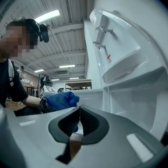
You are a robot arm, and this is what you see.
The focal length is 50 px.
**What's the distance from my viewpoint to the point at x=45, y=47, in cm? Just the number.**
200.4

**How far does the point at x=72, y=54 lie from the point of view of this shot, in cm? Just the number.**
274.1

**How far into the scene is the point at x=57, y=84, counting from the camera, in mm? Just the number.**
4587

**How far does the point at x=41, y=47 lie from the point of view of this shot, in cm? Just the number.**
190.1

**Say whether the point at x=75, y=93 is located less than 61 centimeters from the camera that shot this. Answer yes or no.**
yes

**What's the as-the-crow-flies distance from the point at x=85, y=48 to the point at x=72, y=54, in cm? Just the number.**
91.4

